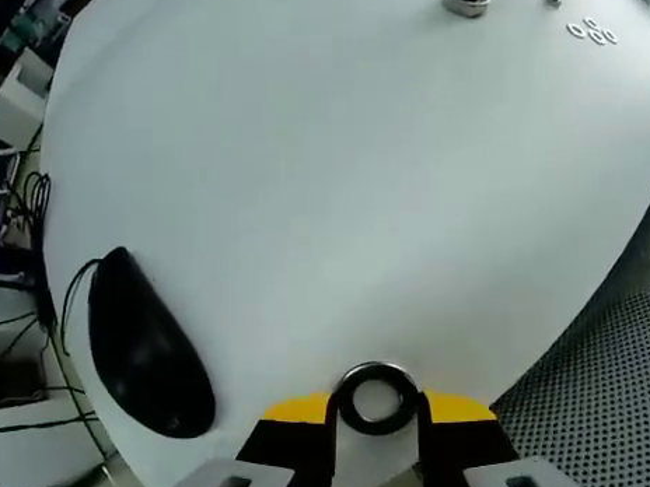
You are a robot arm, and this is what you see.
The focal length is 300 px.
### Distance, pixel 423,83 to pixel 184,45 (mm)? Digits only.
204

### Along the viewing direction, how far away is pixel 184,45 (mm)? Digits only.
193

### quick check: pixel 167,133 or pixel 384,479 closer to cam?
pixel 384,479

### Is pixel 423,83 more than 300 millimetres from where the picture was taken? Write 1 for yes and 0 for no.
0

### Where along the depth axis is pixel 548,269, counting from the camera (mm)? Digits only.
115

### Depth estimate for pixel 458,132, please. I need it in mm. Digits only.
135

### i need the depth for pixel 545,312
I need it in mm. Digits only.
111

